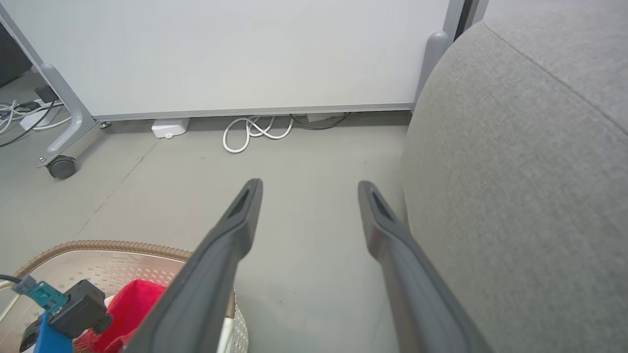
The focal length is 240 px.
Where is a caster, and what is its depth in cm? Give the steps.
Location: (62, 167)
Edge pixels: (51, 175), (74, 159)
Apparent size = sqrt((74 - 51)^2 + (175 - 159)^2) = 28 px
Real size ≈ 6.8 cm
Distance = focal length * real size / apparent size = 240 * 6.8 / 28 = 58.3 cm
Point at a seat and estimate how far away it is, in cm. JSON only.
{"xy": [515, 172], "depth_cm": 13.6}
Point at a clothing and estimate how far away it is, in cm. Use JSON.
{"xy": [130, 304], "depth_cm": 31.7}
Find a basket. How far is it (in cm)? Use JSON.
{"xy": [122, 245], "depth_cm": 28.4}
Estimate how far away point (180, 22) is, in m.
0.50
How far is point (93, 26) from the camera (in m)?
0.51
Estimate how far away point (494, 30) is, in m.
0.21
